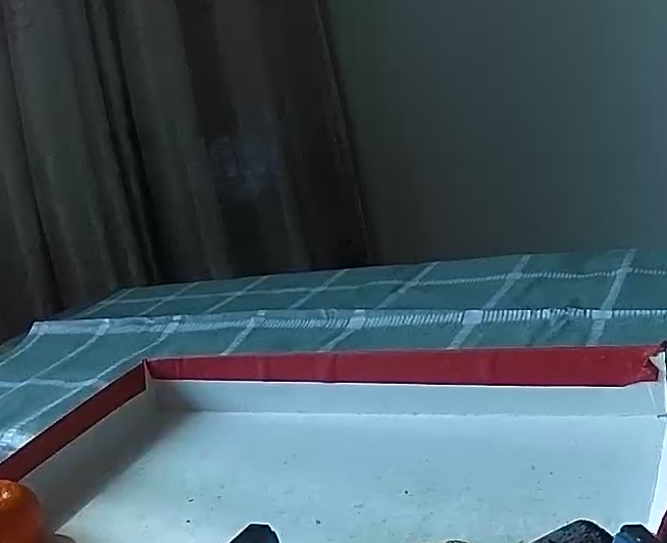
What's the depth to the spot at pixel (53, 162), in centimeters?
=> 100.8 centimeters.
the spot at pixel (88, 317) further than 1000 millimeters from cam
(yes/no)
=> No.
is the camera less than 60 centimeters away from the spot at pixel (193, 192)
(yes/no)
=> No.
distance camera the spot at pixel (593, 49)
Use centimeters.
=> 107.0 centimeters.
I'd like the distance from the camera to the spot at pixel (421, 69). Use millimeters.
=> 1313 millimeters.
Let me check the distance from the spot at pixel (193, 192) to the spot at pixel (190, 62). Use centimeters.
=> 20.8 centimeters.
